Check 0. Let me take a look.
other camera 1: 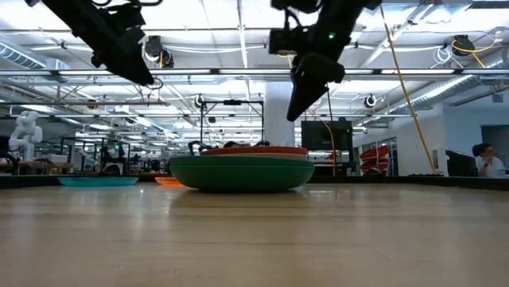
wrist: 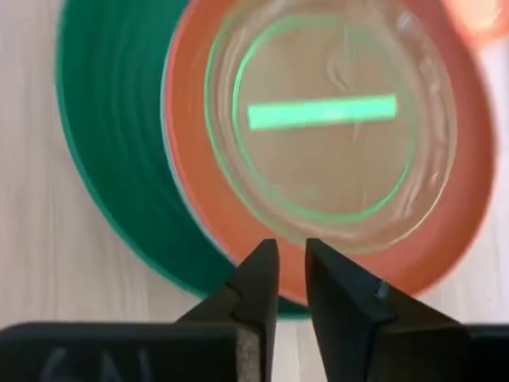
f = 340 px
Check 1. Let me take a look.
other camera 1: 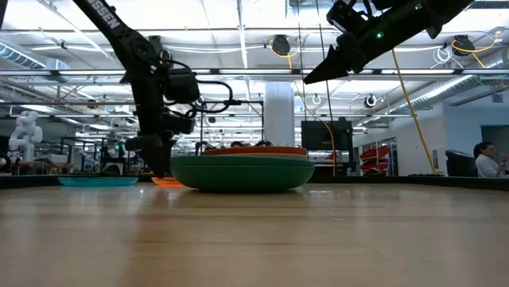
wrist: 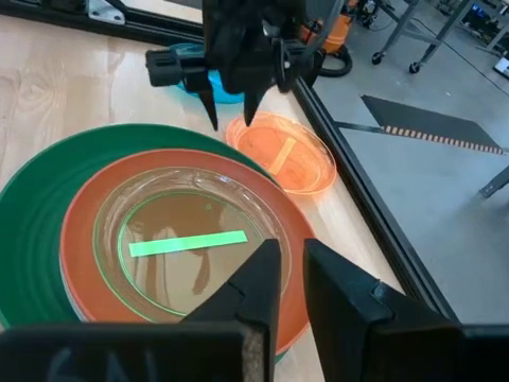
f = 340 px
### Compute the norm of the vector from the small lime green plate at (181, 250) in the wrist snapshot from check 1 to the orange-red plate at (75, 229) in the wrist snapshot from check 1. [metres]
Around 0.080 metres, point to point.

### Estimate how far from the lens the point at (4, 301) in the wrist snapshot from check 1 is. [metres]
Around 0.206 metres.

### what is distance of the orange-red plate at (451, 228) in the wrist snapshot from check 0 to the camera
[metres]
Roughly 0.201 metres from the viewpoint.

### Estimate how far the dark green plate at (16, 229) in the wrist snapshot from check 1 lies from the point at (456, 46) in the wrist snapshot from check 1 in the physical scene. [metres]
I'd say 5.916 metres.

